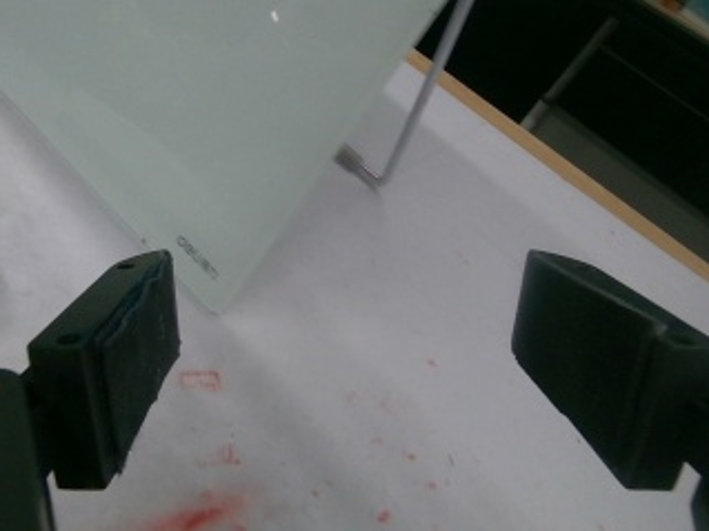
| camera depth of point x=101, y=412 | 6.5 centimeters. |
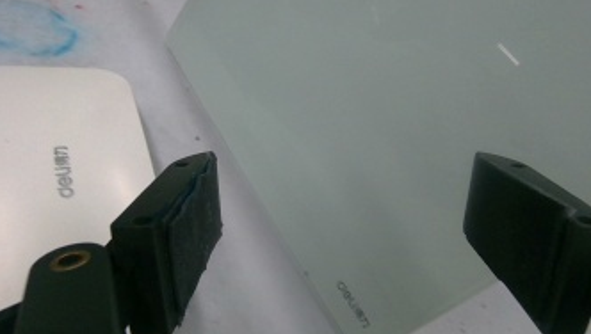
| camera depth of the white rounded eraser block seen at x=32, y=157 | 14.7 centimeters. |
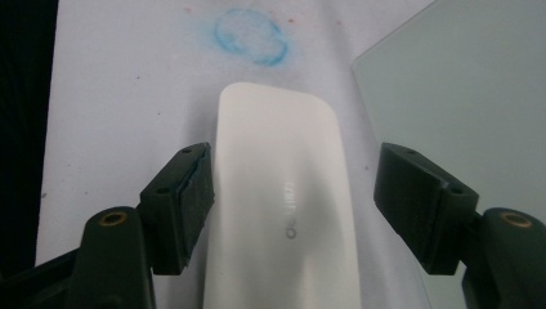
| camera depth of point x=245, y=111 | 13.4 centimeters. |
